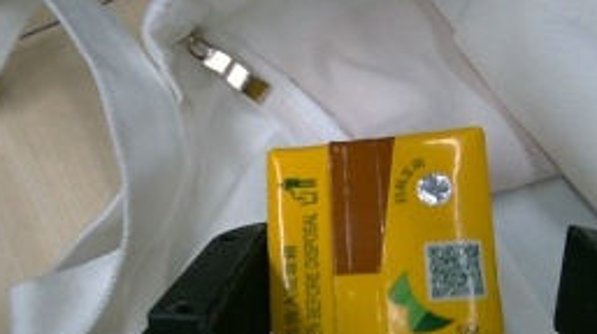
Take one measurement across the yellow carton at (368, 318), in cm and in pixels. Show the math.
Physical size: about 4.1 cm
Edge pixels: (273, 323), (501, 312)
Size in the image = sqrt((501 - 273)^2 + (323 - 312)^2) = 228 px
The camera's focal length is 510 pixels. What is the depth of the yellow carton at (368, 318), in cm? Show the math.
Distance from the camera = focal length * physical size / size in the image = 510 * 4.1 / 228 = 9.2 cm
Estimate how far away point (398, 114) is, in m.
0.18
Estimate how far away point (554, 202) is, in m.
0.20
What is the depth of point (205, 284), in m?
0.07
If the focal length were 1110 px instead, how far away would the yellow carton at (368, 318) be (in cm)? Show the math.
Distance from the camera = focal length * physical size / size in the image = 1110 * 4.1 / 228 = 20.0 cm
